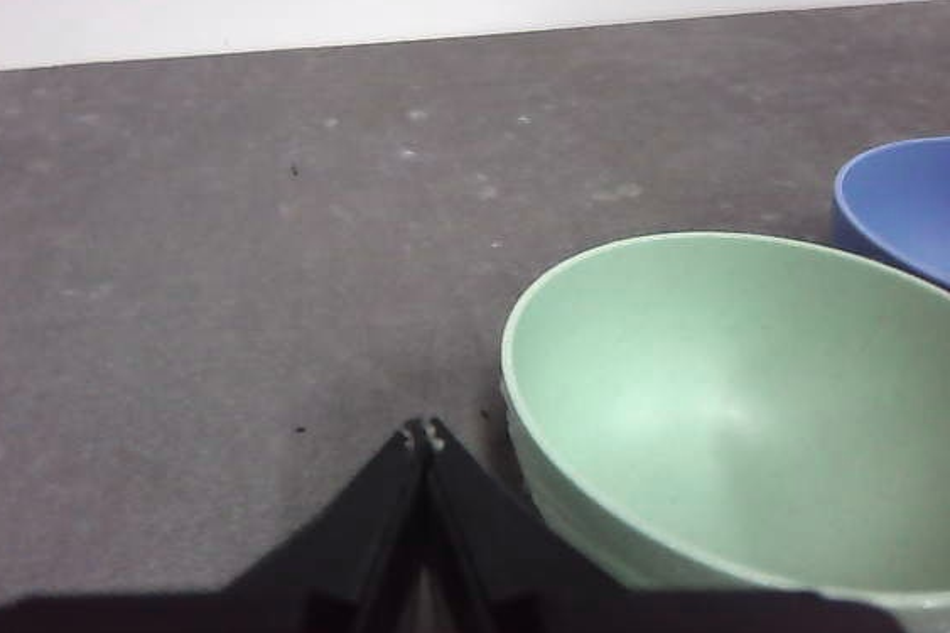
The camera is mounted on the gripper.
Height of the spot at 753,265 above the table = 0.067 m
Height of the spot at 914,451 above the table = 0.037 m
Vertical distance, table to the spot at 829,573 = 0.017 m
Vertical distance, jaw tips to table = 0.119 m
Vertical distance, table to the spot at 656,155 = 0.000 m
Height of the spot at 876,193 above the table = 0.059 m
